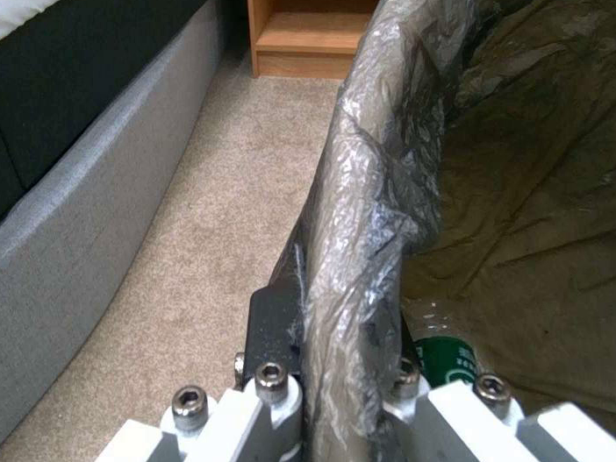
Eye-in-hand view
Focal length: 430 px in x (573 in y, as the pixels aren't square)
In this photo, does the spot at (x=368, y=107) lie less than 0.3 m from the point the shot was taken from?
Yes.
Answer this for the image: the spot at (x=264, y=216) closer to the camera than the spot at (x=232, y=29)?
Yes.
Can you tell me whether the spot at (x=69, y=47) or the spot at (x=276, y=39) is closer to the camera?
The spot at (x=69, y=47).
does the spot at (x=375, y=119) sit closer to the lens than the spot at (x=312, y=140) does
Yes.
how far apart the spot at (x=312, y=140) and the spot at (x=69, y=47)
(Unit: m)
0.458 m.
